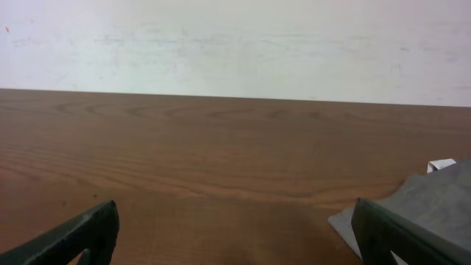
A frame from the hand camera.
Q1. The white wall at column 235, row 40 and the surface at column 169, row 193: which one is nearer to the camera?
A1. the surface at column 169, row 193

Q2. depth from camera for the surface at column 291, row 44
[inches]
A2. about 21.0 inches

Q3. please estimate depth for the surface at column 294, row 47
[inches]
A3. about 21.1 inches

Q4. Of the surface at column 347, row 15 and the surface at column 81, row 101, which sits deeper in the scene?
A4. the surface at column 81, row 101

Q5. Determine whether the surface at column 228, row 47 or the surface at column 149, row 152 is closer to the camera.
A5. the surface at column 149, row 152

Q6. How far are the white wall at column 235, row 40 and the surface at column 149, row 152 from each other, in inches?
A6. about 12.3 inches

